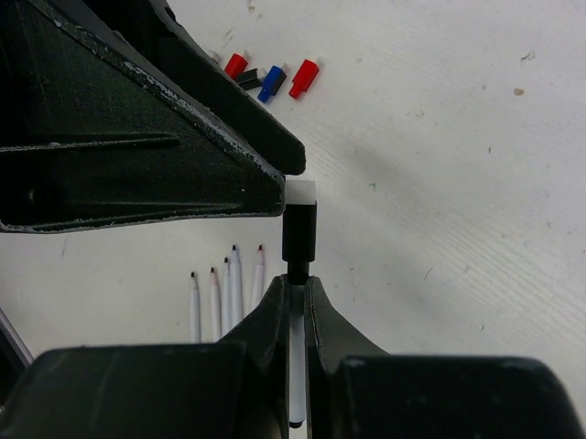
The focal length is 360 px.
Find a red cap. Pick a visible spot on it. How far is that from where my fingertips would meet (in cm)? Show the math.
Where the fingertips would meet: at (296, 268), depth ~ 14.9 cm
Red cap: at (308, 70), depth ~ 31.7 cm
Forward = object depth - fingertip depth = 31.7 - 14.9 = 16.8 cm
Right of the fingertips ~ 0.8 cm
Down from the fingertips ~ -15.4 cm
Distance = sqrt(forward**2 + right**2 + down**2) = sqrt(16.8**2 + 0.8**2 + (-15.4)**2) = 22.8 cm
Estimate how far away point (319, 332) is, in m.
0.09
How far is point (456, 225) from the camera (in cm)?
26.7
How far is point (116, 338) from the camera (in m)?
0.37
